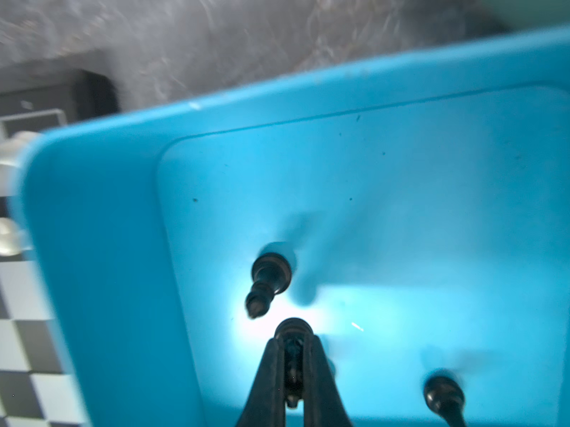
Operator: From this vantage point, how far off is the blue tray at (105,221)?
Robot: 91 millimeters
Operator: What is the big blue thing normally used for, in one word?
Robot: Storage
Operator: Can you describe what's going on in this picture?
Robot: A dark two-fingered gripper reaches down into a blue plastic tray with a few small black pieces that look like chess pieces. Part of a checkered board with some whitish pieces shows at the left edge. Behind the tray is a grey, marbled-looking surface.
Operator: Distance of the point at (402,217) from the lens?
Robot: 103 millimeters
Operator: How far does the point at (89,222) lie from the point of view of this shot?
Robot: 84 millimeters
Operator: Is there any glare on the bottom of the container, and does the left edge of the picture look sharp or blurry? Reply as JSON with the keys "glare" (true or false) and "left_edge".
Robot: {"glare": true, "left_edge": "blurry"}
